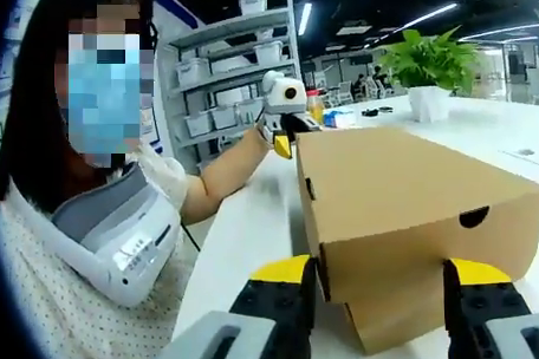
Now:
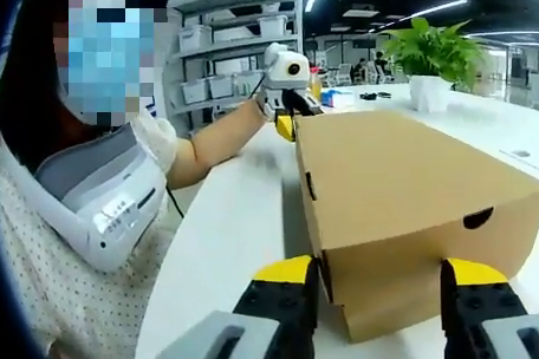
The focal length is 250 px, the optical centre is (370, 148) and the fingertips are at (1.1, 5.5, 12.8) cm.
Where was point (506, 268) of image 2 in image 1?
[511, 269]
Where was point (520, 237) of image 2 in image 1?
[523, 238]
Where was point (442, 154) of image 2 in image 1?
[441, 167]
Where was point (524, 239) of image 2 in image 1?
[527, 240]
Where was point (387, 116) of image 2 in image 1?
[387, 131]
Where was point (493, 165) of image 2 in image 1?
[486, 170]
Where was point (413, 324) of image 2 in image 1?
[422, 334]
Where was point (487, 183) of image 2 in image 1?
[481, 186]
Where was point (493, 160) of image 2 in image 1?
[486, 165]
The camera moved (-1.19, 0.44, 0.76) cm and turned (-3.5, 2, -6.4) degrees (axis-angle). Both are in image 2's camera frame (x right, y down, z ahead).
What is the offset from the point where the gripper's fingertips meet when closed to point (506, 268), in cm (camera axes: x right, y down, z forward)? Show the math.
In image 1: (511, 269)
Lens distortion: too large to triangulate
Depth by eye ≈ 14.0 cm
Right of the camera ≈ 9.5 cm
Down from the camera ≈ 8.4 cm
Offset = (right, down, depth) − fingertips = (9.5, 8.4, 14.0) − (1.1, 5.5, 12.8) = (8.4, 2.9, 1.2) cm
Between the fingers? no
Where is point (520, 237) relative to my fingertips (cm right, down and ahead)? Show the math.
In image 1: (523, 238)
Lens distortion: too large to triangulate
Depth by eye ≈ 13.3 cm
Right of the camera ≈ 9.8 cm
Down from the camera ≈ 5.8 cm
Offset = (right, down, depth) − fingertips = (9.8, 5.8, 13.3) − (1.1, 5.5, 12.8) = (8.7, 0.3, 0.5) cm
Between the fingers? no
